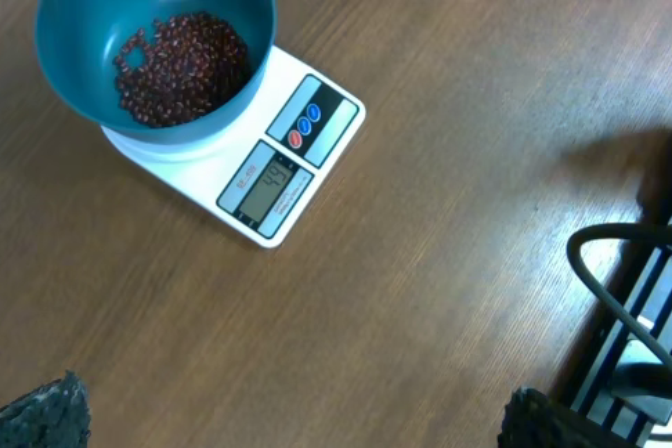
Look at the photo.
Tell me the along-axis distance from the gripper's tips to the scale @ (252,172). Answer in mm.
296 millimeters forward.

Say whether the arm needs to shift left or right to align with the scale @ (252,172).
For the scale @ (252,172), it's left.

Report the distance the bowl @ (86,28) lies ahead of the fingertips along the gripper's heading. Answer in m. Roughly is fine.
It's 0.32 meters.

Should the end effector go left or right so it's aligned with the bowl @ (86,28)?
For the bowl @ (86,28), it's left.

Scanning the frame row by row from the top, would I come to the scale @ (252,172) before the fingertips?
Yes.

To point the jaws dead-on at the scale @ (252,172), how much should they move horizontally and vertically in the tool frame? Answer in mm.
The gripper should go 43 millimeters left and 35 millimeters down.

